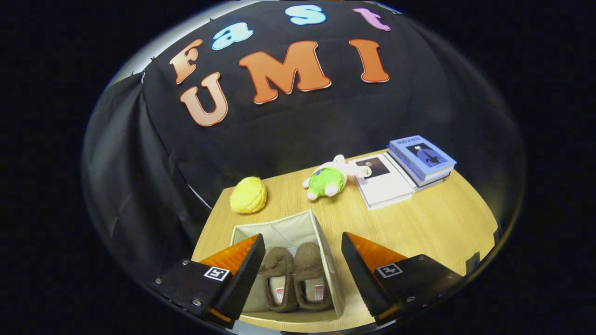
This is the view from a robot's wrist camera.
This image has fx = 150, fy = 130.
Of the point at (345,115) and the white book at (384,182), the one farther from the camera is the point at (345,115).
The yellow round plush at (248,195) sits 53.9 cm from the camera.
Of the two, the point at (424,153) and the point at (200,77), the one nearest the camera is the point at (424,153).
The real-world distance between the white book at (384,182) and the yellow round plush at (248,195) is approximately 49.1 cm.
